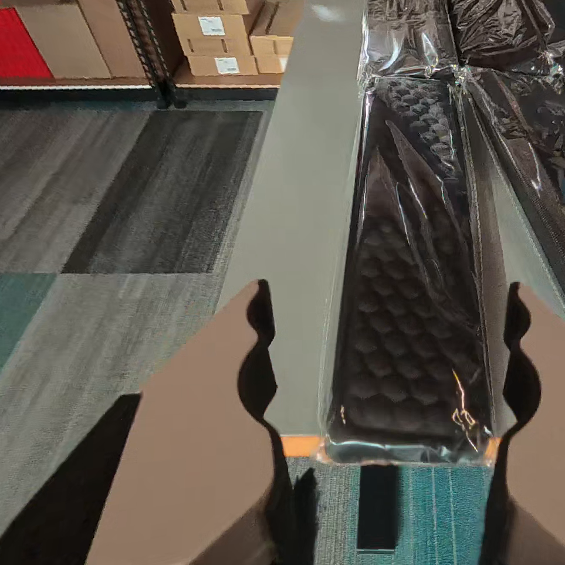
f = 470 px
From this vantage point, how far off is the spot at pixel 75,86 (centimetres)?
221.3

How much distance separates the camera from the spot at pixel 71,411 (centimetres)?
127.2

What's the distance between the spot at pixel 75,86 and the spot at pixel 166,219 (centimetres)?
85.1

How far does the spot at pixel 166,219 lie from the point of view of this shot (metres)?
1.725

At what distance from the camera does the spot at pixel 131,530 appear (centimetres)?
6.9

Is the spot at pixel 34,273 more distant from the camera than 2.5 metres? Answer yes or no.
no

